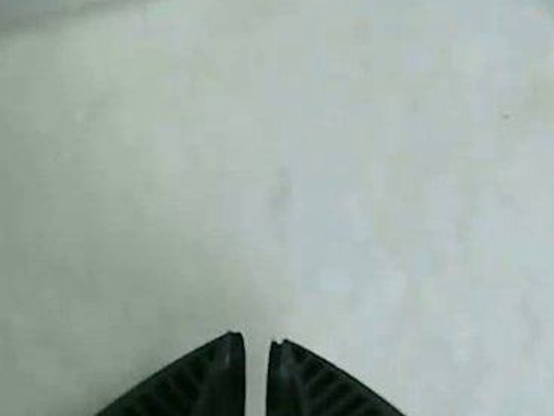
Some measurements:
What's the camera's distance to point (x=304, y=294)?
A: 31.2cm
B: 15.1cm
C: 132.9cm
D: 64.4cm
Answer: B
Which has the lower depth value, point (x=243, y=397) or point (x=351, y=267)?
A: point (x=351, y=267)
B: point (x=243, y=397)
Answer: B
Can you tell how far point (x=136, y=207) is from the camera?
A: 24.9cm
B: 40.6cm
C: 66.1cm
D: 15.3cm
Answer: D
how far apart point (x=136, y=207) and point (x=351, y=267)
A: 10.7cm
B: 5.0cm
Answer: B
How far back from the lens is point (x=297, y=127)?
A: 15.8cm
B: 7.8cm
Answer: A
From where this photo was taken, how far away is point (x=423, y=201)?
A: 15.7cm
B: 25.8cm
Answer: A
